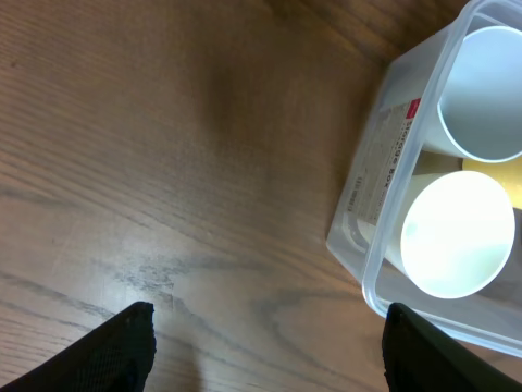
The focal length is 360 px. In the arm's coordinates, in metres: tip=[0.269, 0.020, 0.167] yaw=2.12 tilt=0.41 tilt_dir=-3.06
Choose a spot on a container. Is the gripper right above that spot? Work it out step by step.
Container: at (520, 311)
Spot straight below the gripper: (216, 219)
Gap right in the image ≈ 0.284 m
Gap up in the image ≈ -0.092 m
Image right, in the arm's axes = (cos(yaw), sin(yaw)) = (cos(2.12), sin(2.12)) = (-0.522, 0.853)
Image up, in the arm's axes = (-sin(yaw), cos(yaw)) = (-0.853, -0.522)
Move = gap right · image right + gap up · image up = 0.284 · (-0.522, 0.853) + (-0.092) · (-0.853, -0.522) = (-0.070, 0.290) m
Goal = tip + move = (0.269, 0.020) + (-0.070, 0.290) = (0.199, 0.310) m
Length of the move = √((-0.070)² + 0.290²) = 0.298 m
Lined up (within 0.02 m)? 0.298 ≥ 0.02, so no
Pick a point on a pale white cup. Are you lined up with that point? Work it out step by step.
Pale white cup: at (452, 234)
Spot straight below the gripper: (216, 219)
Gap right in the image ≈ 0.136 m
Gap up in the image ≈ 0.002 m
Image right, in the arm's axes = (cos(yaw), sin(yaw)) = (cos(2.12), sin(2.12)) = (-0.522, 0.853)
Image up, in the arm's axes = (-sin(yaw), cos(yaw)) = (-0.853, -0.522)
Move = gap right · image right + gap up · image up = 0.136 · (-0.522, 0.853) + 0.002 · (-0.853, -0.522) = (-0.073, 0.115) m
Goal = tip + move = (0.269, 0.020) + (-0.073, 0.115) = (0.196, 0.135) m
Length of the move = √((-0.073)² + 0.115²) = 0.136 m
Lined up (within 0.02 m)? 0.136 ≥ 0.02, so no
